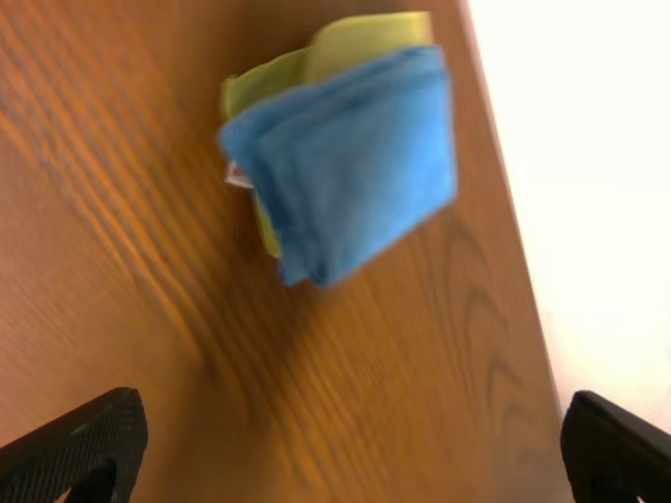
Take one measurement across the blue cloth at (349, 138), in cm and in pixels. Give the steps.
Actual size ~ 11.2 cm
Opposite edges: (323, 81), (395, 239)
Size in the image = sqrt((395 - 323)**2 + (239 - 81)**2) = 174 px
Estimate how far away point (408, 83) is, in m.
0.282
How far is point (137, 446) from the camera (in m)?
0.094
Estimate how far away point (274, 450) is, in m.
0.358
